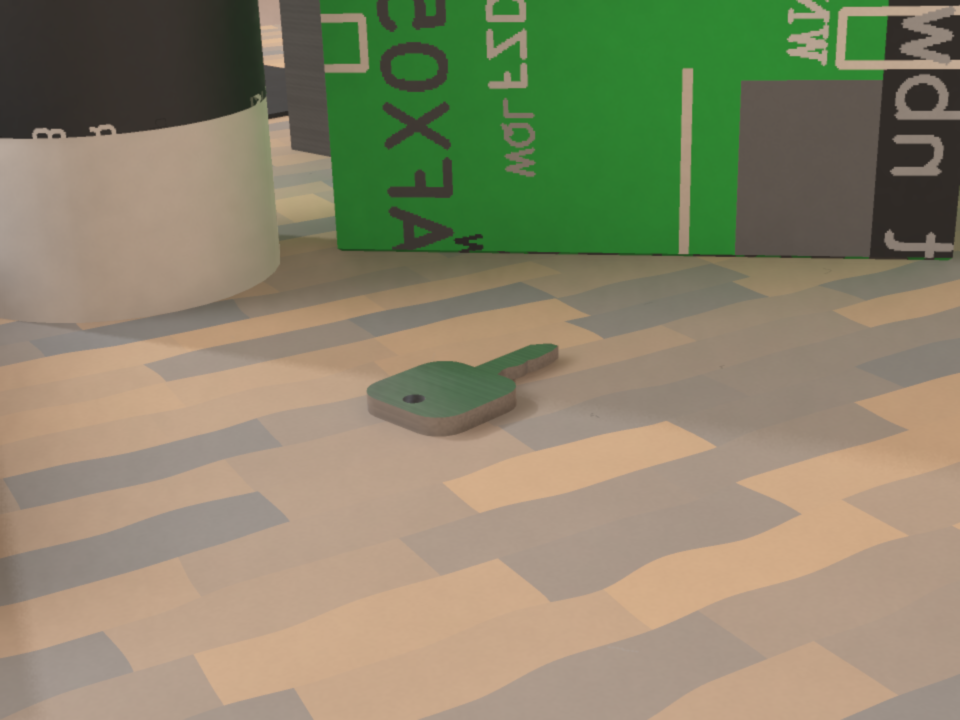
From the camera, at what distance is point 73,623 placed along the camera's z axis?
0.587 ft

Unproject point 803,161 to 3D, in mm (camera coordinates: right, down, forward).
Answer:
(74, -45, 310)

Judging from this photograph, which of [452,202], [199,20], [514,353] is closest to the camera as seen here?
[514,353]

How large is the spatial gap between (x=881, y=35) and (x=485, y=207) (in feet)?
0.320

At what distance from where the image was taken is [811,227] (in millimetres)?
315

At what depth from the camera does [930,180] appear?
307 millimetres

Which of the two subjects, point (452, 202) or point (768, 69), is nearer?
point (768, 69)

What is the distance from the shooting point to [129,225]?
0.287 meters

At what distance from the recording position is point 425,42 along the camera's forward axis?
0.314 meters

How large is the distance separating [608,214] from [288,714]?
0.188m

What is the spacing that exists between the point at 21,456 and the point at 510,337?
0.098m

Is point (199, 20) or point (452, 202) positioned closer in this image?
point (199, 20)

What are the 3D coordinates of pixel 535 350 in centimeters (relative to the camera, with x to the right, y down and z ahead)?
(1.1, -0.2, 25.9)

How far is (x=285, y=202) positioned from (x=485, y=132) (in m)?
0.086

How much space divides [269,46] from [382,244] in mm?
377

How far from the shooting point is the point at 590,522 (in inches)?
7.89

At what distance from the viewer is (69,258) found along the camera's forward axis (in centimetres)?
28.7

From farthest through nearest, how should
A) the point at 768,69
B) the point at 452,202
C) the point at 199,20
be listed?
the point at 452,202, the point at 768,69, the point at 199,20

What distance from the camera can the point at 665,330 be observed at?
0.906 feet

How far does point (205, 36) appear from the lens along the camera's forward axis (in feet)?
0.936

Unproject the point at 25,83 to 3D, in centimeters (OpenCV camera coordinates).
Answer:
(-9.2, -5.6, 27.4)

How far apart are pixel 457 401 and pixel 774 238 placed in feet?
0.378
